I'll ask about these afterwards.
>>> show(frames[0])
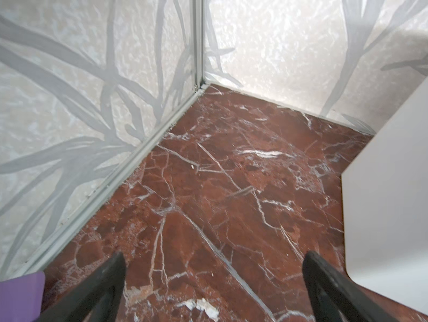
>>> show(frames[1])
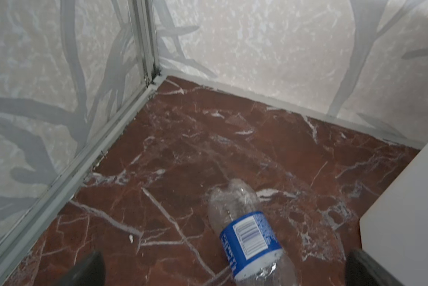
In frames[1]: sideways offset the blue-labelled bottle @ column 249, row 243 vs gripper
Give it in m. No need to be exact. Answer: right by 0.03 m
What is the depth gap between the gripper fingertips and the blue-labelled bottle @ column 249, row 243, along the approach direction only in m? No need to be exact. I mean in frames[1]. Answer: 0.11 m
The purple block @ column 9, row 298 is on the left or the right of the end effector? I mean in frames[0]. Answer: left
